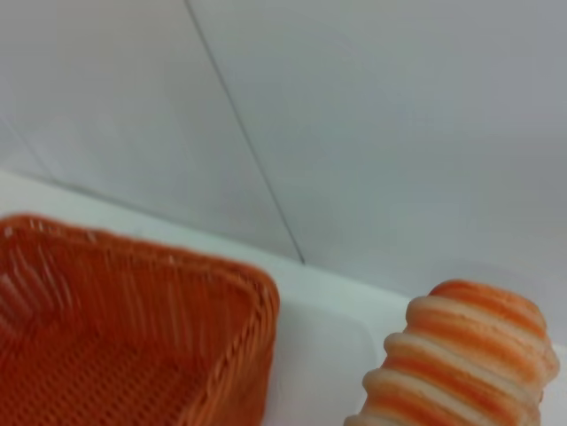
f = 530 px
Relative to the camera, pixel (412,39) sits at a depth of 24cm.
Of pixel (476,154) and pixel (263,103), the more distant from the viewpoint is pixel (263,103).
In the comparison between pixel (2,49) and pixel (247,356), the closer to the camera is pixel (247,356).
Looking through the camera, pixel (322,192) is about 34cm away.
